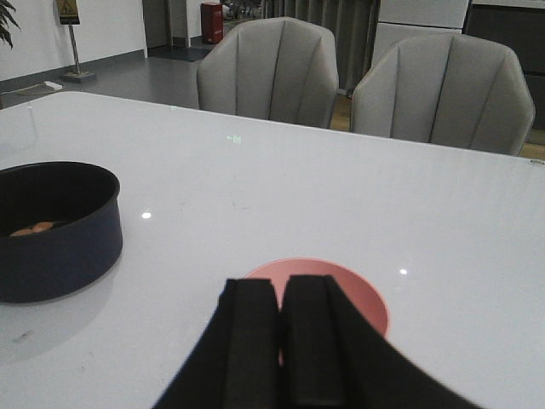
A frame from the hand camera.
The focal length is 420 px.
| estimated depth of the surface at (438, 91) (metres) | 1.256 |
| the surface at (370, 315) distance from the surface at (141, 371) (metres) | 0.204 |
| the surface at (290, 60) distance to camera (metres) | 1.390 |
